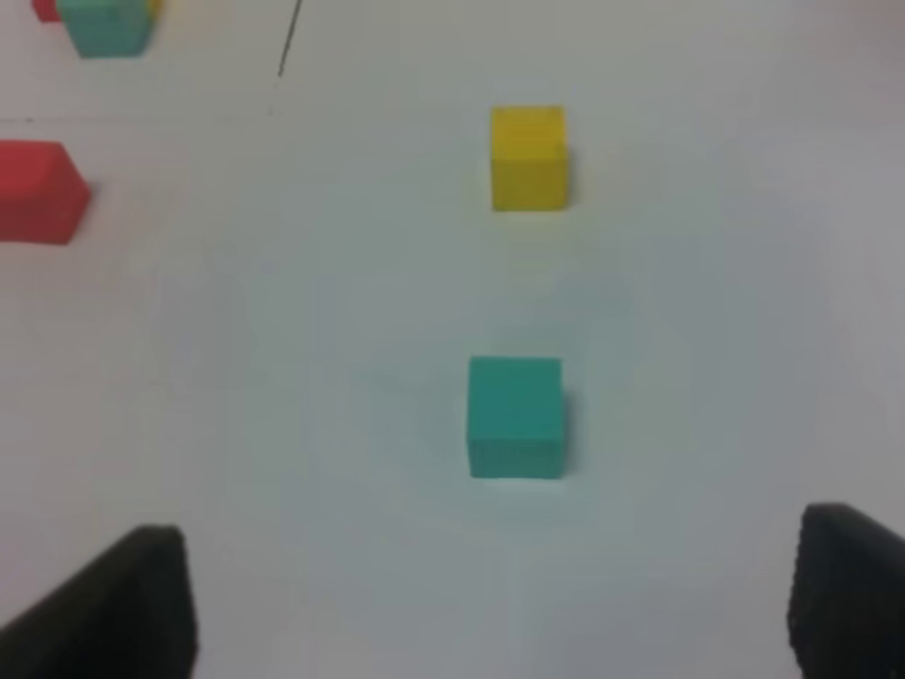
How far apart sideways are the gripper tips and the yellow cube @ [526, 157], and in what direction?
4.5 cm right
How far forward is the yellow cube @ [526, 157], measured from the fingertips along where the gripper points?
34.7 cm
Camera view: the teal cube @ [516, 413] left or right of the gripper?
right
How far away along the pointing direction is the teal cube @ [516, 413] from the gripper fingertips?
22.0 cm
